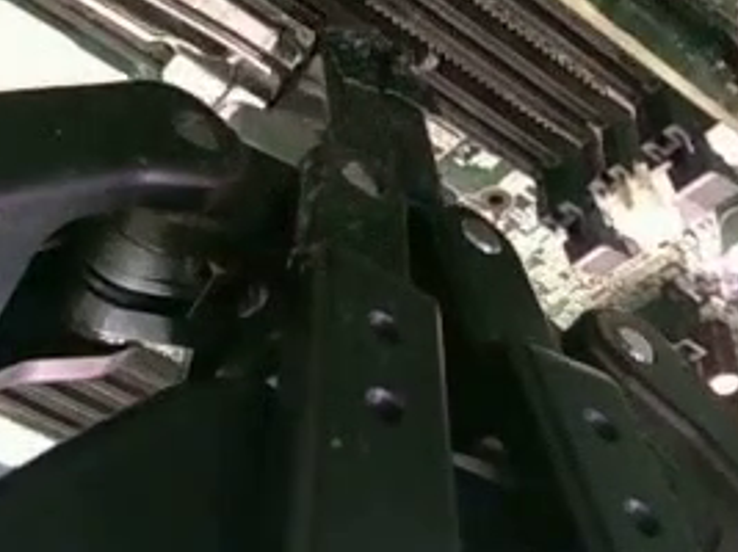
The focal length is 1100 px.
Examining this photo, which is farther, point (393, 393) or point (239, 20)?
point (239, 20)

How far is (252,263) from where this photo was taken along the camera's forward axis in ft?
0.367

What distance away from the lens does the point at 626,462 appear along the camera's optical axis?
0.296 ft

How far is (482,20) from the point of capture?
155mm

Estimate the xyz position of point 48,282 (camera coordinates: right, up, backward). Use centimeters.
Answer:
(-3.1, -0.1, -10.6)

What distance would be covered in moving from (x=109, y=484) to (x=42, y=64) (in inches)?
3.97

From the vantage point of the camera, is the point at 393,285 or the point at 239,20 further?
the point at 239,20

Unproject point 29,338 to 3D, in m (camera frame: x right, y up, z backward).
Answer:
(-0.032, -0.006, -0.103)

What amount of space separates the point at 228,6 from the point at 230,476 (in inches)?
3.70

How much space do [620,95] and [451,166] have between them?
31 mm

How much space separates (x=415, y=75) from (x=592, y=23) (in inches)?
1.01

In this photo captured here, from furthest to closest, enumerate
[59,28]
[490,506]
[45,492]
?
[59,28], [490,506], [45,492]

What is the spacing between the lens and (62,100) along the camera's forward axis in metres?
0.100

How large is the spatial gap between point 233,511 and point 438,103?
3.96 inches

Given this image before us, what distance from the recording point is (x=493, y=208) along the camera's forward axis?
0.186 m

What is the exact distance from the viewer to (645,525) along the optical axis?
86 mm

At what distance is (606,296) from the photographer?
0.200m

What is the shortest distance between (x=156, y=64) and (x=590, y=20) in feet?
0.205

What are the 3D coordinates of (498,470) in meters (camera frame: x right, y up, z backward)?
(0.011, -0.016, -0.095)

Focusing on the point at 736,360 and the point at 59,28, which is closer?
the point at 59,28

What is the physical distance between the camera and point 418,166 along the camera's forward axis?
0.427 feet

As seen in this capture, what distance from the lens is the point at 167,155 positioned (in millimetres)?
102

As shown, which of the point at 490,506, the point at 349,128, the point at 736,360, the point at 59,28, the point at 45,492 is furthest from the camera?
the point at 736,360
